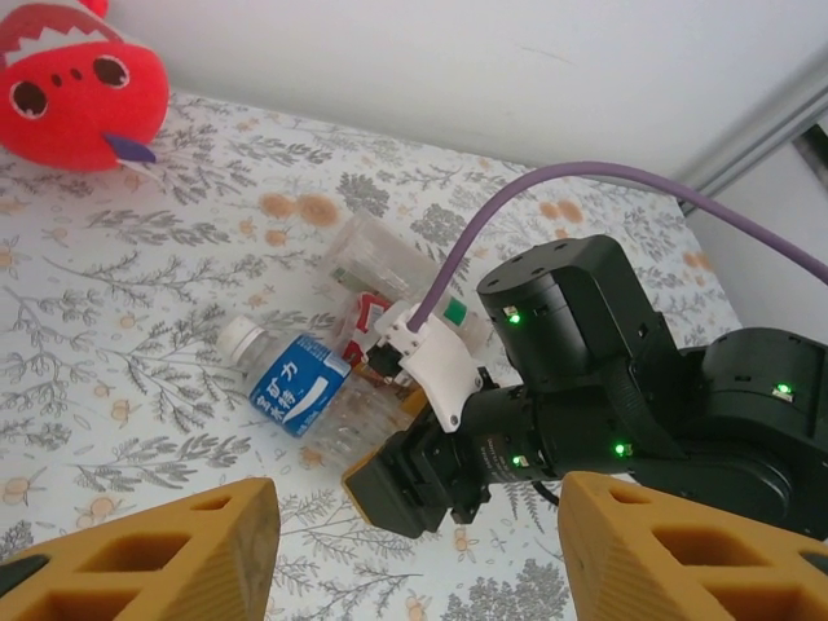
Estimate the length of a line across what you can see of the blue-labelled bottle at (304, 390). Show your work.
Physical size ≈ 5.9 cm
Edge pixels: (280, 423), (333, 353)
Size in pixels = √((333 - 280)² + (423 - 353)²) = 88 px
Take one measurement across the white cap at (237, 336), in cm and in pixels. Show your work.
Physical size ≈ 3.1 cm
Edge pixels: (222, 354), (251, 321)
Size in pixels = √((251 - 222)² + (354 - 321)²) = 44 px
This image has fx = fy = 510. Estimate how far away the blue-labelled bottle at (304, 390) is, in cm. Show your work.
Distance from the camera = focal length × physical size / size in pixels = 510 × 5.9 / 88 = 34.2 cm
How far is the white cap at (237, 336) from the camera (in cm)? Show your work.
Distance from the camera = focal length × physical size / size in pixels = 510 × 3.1 / 44 = 35.9 cm
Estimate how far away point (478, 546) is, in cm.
40.3
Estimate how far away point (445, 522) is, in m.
0.401
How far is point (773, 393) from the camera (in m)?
0.201
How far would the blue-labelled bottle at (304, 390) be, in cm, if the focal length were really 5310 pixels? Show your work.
Distance from the camera = focal length × physical size / size in pixels = 5310 × 5.9 / 88 = 356.0 cm
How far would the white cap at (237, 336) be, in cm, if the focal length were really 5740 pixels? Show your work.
Distance from the camera = focal length × physical size / size in pixels = 5740 × 3.1 / 44 = 404.4 cm
